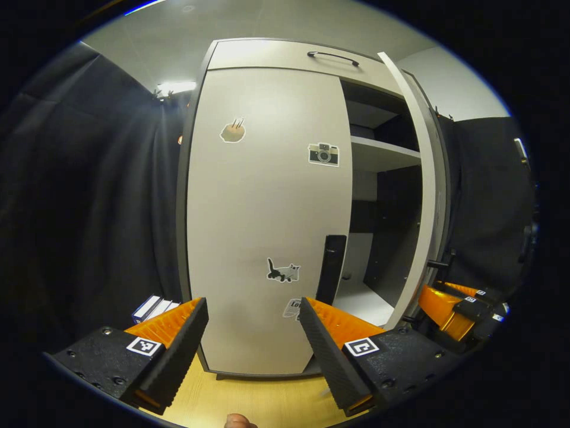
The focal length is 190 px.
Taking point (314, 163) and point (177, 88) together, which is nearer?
point (314, 163)

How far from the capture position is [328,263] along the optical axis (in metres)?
0.249

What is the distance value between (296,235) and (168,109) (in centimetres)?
99.9

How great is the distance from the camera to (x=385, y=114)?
1.333 ft

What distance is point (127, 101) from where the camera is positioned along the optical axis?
0.450 meters

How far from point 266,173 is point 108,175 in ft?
2.176

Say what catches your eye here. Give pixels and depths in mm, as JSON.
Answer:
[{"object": "strip light", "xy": [175, 88], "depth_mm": 707}]

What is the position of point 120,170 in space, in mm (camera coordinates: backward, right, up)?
(-524, -642, 204)

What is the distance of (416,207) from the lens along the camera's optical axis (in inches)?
15.66

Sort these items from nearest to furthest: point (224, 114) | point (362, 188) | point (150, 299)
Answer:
point (224, 114) → point (150, 299) → point (362, 188)

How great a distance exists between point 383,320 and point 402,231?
276 millimetres

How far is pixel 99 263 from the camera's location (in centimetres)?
41.7

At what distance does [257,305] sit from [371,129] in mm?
679

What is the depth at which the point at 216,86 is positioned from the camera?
238mm

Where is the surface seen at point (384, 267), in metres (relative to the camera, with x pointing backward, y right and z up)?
(-0.528, 0.325, -0.189)

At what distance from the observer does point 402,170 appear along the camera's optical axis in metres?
0.447

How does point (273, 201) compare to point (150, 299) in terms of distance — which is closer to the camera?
point (273, 201)

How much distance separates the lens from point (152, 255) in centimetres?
70.1
